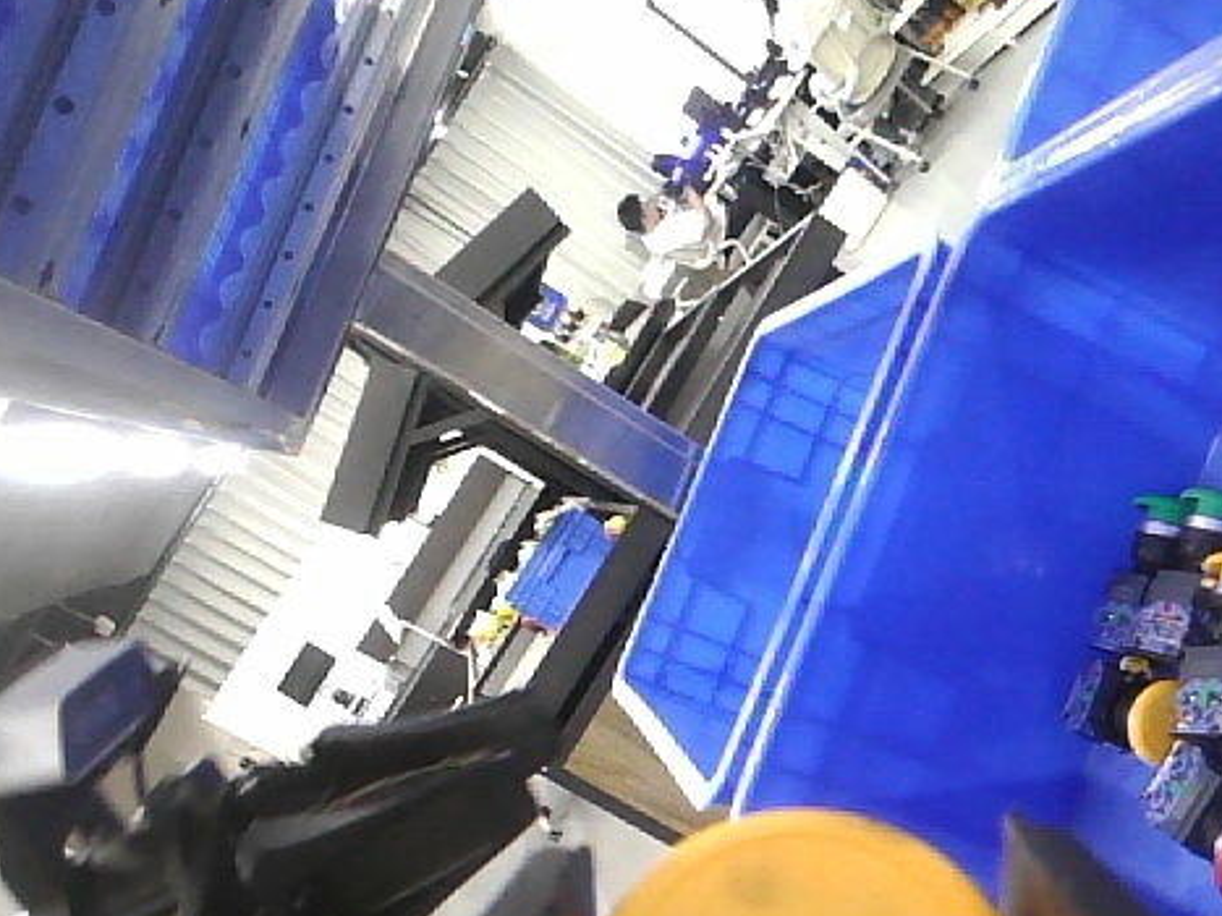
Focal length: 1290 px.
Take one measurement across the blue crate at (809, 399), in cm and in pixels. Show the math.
True size ≈ 31.5 cm
Opposite edges: (664, 760), (856, 279)
Size in the image = √((856 - 664)² + (760 - 279)²) = 518 px
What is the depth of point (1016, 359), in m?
0.607
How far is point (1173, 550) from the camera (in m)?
0.583
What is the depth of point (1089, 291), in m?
0.606
